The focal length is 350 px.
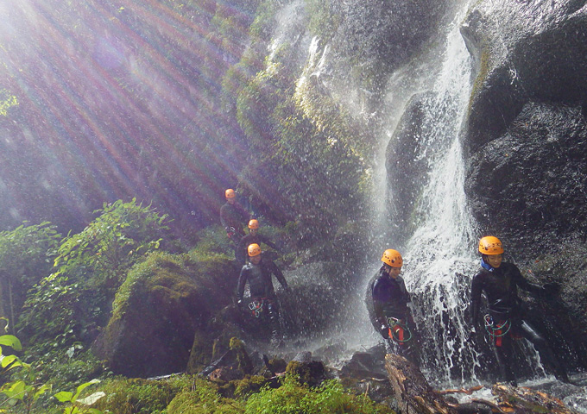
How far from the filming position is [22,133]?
776 inches

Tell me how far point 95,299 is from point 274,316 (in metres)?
5.52

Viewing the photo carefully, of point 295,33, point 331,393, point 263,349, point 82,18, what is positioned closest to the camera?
point 331,393

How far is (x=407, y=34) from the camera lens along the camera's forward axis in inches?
418

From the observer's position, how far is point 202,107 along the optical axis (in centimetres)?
1836

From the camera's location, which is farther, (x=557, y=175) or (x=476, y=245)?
(x=476, y=245)

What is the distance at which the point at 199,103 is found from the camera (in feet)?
61.1

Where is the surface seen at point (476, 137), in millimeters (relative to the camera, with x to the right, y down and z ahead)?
(3611, -1374, 6910)

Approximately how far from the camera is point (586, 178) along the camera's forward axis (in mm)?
5527

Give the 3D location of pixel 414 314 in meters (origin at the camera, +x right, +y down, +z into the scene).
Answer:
(2.39, 2.11, 6.88)

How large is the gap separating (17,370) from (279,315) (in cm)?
565

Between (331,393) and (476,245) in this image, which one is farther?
(476,245)

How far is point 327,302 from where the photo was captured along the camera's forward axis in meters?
9.66

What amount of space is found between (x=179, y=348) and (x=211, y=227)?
8.75 metres

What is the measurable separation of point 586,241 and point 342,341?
220 inches

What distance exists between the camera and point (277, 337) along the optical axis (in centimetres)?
909

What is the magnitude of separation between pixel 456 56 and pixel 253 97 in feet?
26.1

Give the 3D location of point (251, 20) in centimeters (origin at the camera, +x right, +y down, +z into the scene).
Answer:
(-205, -915, 1711)

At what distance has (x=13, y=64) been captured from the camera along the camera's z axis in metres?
21.2

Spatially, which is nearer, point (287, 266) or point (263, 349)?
point (263, 349)

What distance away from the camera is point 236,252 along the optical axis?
439 inches

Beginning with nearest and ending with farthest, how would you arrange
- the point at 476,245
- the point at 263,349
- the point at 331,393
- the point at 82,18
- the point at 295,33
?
1. the point at 331,393
2. the point at 476,245
3. the point at 263,349
4. the point at 295,33
5. the point at 82,18

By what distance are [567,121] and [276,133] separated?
379 inches
